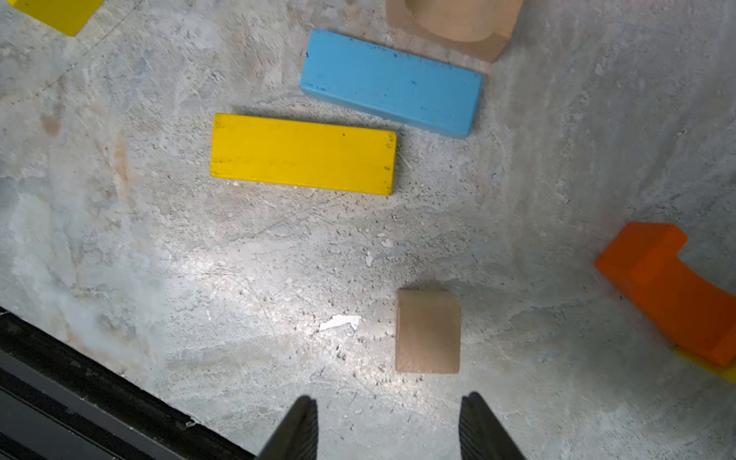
From where this photo was taken, how far away is the light-blue bar at (392, 82)? Use inches. No need to be exact.
Answer: 6 inches
how far is it the orange arch block at (679, 292) to the long yellow bar at (302, 153)
Use inches. No need to be exact.
Answer: 8 inches
Say the depth of the small plain-wood cuboid at (427, 332). Use inches. No need to be exact.
Answer: 6 inches
The long yellow bar at (302, 153) is how far from the camera? Use inches. No need to be exact.
Answer: 7 inches
What's the distance from my viewpoint to the orange arch block at (679, 292)? Use inches. No need to be exact.
Answer: 6 inches
